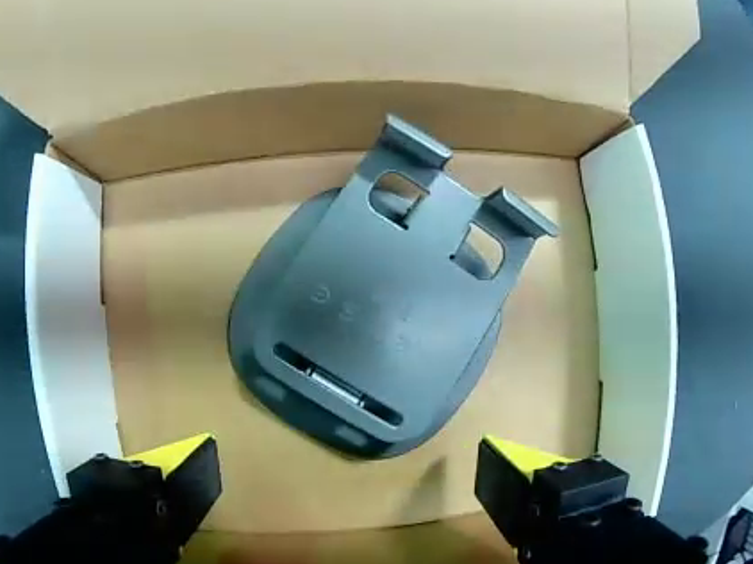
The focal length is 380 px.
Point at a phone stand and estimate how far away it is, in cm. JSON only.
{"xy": [373, 318], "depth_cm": 10.1}
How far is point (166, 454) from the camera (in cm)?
8.5
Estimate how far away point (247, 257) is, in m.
0.118
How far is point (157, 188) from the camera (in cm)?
11.5
